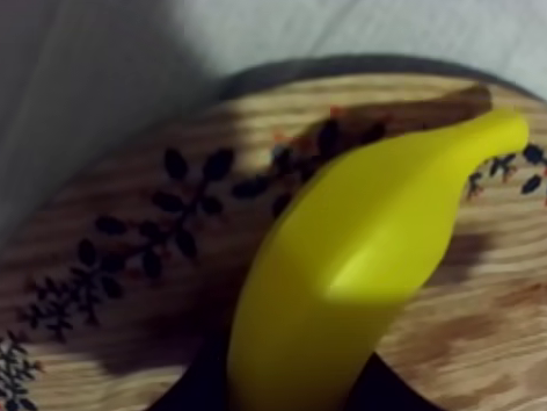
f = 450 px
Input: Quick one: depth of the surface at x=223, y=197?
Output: about 4.4 in
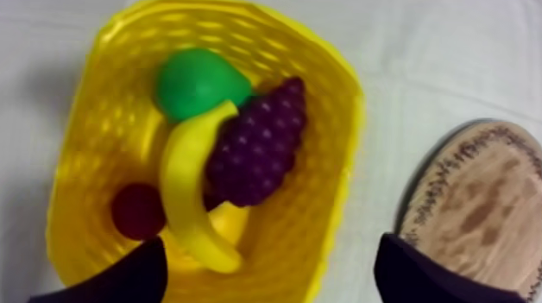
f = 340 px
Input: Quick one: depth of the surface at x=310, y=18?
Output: about 12.7 in
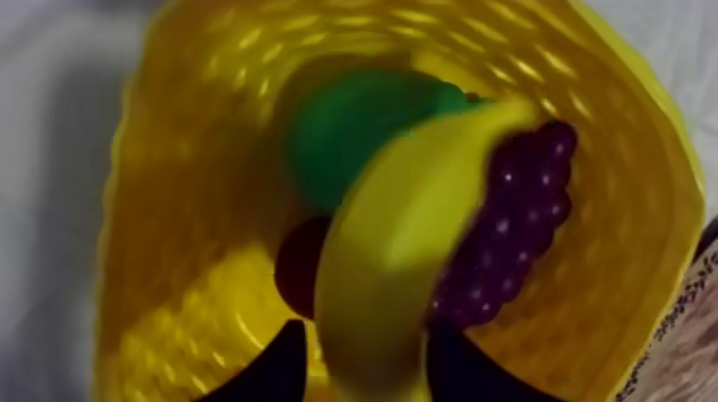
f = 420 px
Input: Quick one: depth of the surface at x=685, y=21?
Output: about 7.4 in
